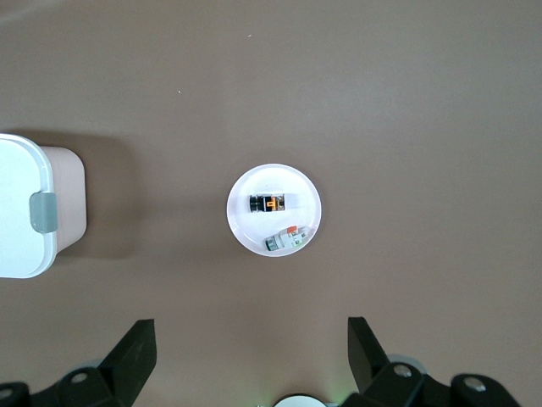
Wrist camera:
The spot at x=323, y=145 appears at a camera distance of 629 mm.
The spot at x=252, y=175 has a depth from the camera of 638 mm.
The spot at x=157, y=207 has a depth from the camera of 667 mm.
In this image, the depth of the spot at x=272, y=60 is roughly 606 mm.
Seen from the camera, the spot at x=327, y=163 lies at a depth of 635 mm.
